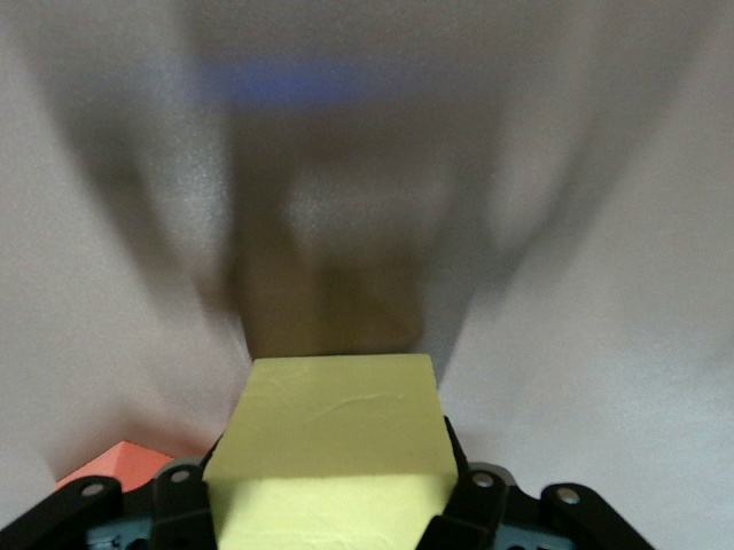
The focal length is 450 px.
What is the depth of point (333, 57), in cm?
9.6
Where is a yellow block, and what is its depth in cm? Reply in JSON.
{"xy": [333, 457], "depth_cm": 11.5}
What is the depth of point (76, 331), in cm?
14.5
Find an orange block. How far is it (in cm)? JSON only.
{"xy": [131, 463], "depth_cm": 18.9}
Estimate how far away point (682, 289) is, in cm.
15.4
